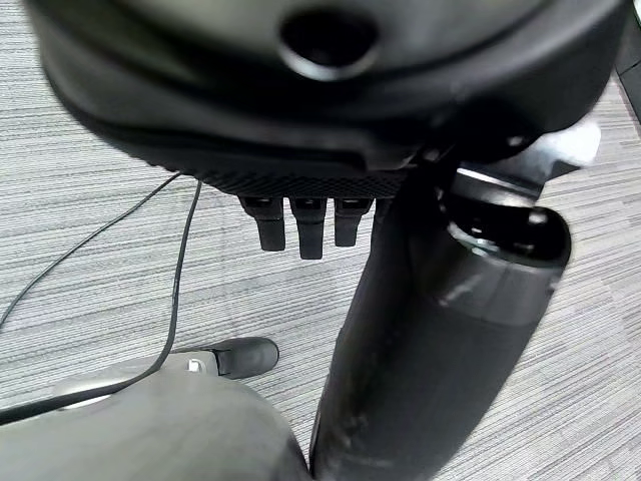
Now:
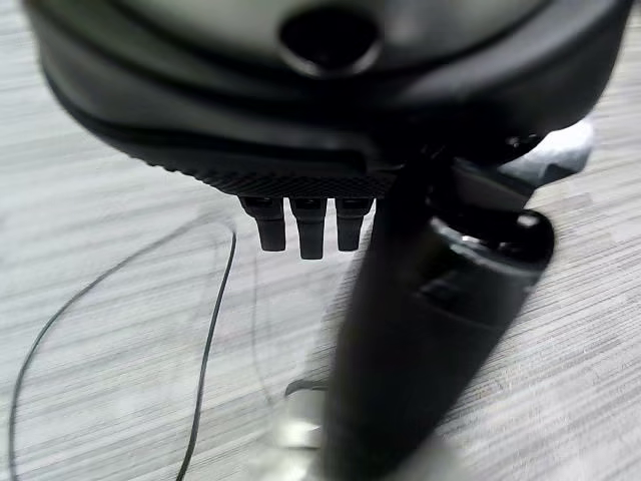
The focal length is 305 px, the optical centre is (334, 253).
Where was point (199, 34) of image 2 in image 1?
on the gripper
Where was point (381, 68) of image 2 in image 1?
on the gripper
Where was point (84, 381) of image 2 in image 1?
[55, 363]
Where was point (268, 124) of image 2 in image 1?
on the gripper
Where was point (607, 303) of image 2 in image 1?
[550, 308]
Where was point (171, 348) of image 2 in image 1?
[150, 332]
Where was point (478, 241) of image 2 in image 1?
on the gripper
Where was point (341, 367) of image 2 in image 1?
on the gripper
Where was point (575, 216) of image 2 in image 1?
hidden
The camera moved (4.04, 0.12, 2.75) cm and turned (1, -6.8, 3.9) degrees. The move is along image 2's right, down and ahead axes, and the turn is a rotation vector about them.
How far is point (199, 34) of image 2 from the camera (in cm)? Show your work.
In image 1: it moves with the camera, so can't triangulate
Depth ≈ 4.1 cm
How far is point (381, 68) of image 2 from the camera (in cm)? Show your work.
In image 1: it moves with the camera, so can't triangulate
Depth ≈ 4.3 cm
